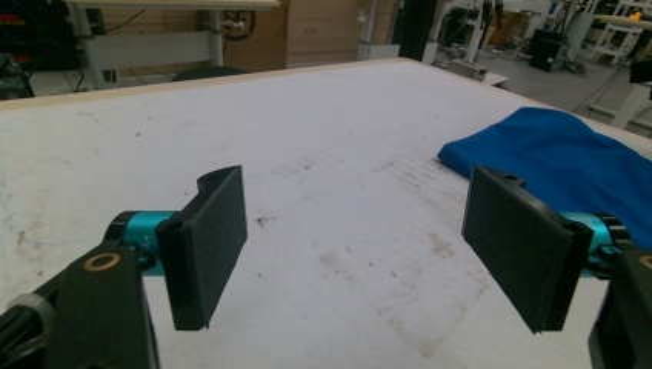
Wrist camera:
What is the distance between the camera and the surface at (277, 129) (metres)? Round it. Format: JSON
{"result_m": 0.33}
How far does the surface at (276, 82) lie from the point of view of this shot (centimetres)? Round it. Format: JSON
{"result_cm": 44}
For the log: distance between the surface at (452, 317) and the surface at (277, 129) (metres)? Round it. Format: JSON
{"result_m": 0.23}
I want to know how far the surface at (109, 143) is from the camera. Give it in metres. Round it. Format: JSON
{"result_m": 0.27}
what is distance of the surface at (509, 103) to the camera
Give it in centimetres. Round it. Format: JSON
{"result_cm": 50}
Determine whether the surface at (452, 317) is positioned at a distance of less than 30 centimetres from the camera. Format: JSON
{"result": true}
